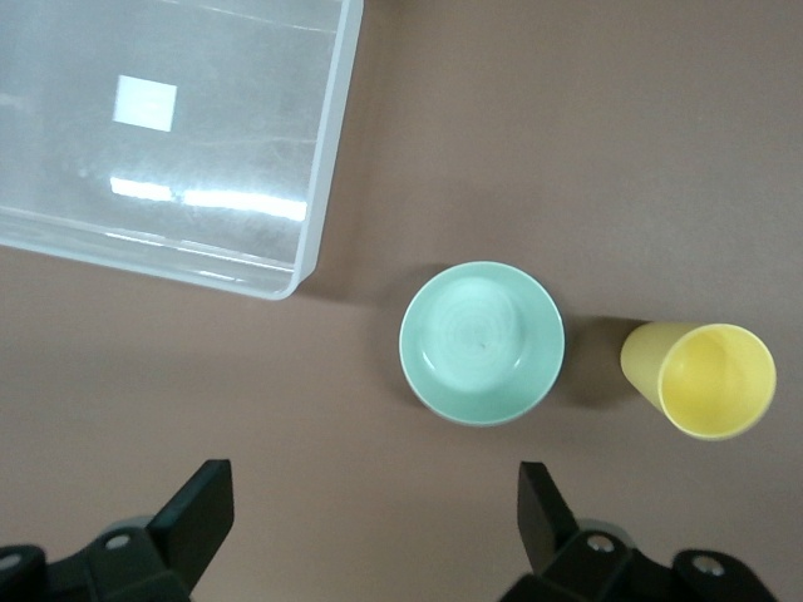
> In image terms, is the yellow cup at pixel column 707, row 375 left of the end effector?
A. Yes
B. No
B
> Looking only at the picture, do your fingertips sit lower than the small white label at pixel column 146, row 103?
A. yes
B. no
A
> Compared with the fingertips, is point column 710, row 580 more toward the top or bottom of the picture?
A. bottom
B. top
A
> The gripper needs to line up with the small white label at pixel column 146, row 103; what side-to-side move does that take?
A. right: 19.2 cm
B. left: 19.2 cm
B
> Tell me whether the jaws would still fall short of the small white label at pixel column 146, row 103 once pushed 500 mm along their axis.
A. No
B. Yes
A
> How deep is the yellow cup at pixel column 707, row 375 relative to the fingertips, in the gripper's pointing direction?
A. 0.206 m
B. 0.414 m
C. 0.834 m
A
